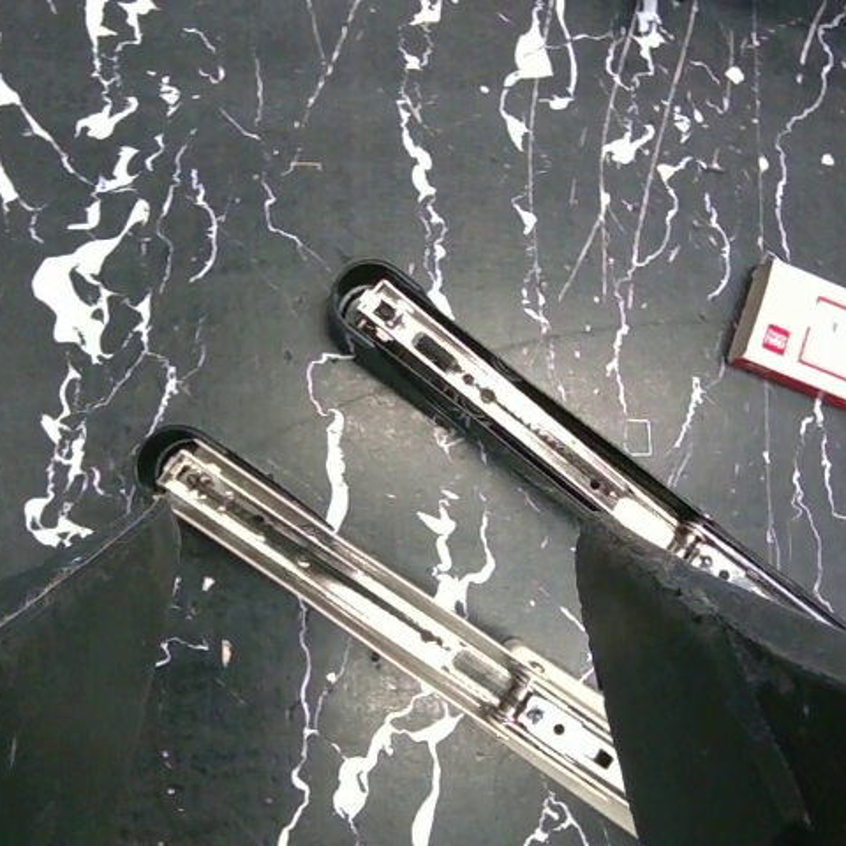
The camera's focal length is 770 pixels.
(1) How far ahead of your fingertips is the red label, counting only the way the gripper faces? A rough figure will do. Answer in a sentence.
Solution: The red label is 0.12 m ahead.
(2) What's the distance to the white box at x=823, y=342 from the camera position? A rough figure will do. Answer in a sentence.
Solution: The white box at x=823, y=342 sits about 0.28 m away.
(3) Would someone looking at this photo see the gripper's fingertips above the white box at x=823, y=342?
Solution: No.
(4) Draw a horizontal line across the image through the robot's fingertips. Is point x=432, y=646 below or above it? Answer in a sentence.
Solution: In the image, point x=432, y=646 is below the robot's fingertips.
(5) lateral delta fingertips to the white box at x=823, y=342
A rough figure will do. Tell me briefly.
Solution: About 0.16 m right.
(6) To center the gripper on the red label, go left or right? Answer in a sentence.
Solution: For the red label, it's right.
